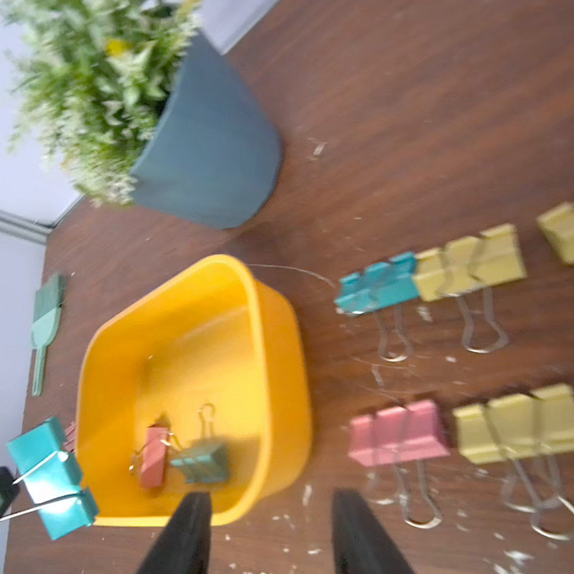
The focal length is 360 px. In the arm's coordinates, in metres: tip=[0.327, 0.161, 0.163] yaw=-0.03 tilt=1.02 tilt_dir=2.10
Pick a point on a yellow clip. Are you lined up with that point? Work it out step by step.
Yellow clip: pixel (539, 422)
Spot straight below the gripper: (432, 481)
Error right in the picture ≈ 0.054 m
Error up in the picture ≈ 0.027 m
Picture right, in the arm's axes = (cos(yaw), sin(yaw)) = (cos(-0.03), sin(-0.03)) = (1.000, -0.030)
Picture up, in the arm's axes = (-sin(yaw), cos(yaw)) = (0.030, 1.000)
Move = error right × picture right + error up × picture up = 0.054 × (1.000, -0.030) + 0.027 × (0.030, 1.000) = (0.055, 0.025) m
Goal = tip + move = (0.327, 0.161) + (0.055, 0.025) = (0.382, 0.186) m
Distance to move = √(0.055² + 0.025²) = 0.060 m
Lined up (within 0.02 m)? 0.060 ≥ 0.02, so no
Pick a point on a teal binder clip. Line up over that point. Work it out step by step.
Teal binder clip: pixel (45, 460)
Spot straight below the gripper: (432, 481)
Error right in the picture ≈ -0.132 m
Error up in the picture ≈ 0.009 m
Picture right, in the arm's axes = (cos(yaw), sin(yaw)) = (cos(-0.03), sin(-0.03)) = (1.000, -0.030)
Picture up, in the arm's axes = (-sin(yaw), cos(yaw)) = (0.030, 1.000)
Move = error right × picture right + error up × picture up = -0.132 × (1.000, -0.030) + 0.009 × (0.030, 1.000) = (-0.132, 0.013) m
Goal = tip + move = (0.327, 0.161) + (-0.132, 0.013) = (0.195, 0.174) m
Distance to move = √((-0.132)² + 0.013²) = 0.133 m
Lined up before the move (within 0.02 m)? 0.133 ≥ 0.02, so no
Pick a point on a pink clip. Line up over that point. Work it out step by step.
Pink clip: pixel (400, 434)
Spot straight below the gripper: (432, 481)
Error right in the picture ≈ -0.009 m
Error up in the picture ≈ 0.023 m
Picture right, in the arm's axes = (cos(yaw), sin(yaw)) = (cos(-0.03), sin(-0.03)) = (1.000, -0.030)
Picture up, in the arm's axes = (-sin(yaw), cos(yaw)) = (0.030, 1.000)
Move = error right × picture right + error up × picture up = -0.009 × (1.000, -0.030) + 0.023 × (0.030, 1.000) = (-0.008, 0.023) m
Goal = tip + move = (0.327, 0.161) + (-0.008, 0.023) = (0.319, 0.184) m
Distance to move = √((-0.008)² + 0.023²) = 0.024 m
Lined up before the move (within 0.02 m)? 0.024 ≥ 0.02, so no
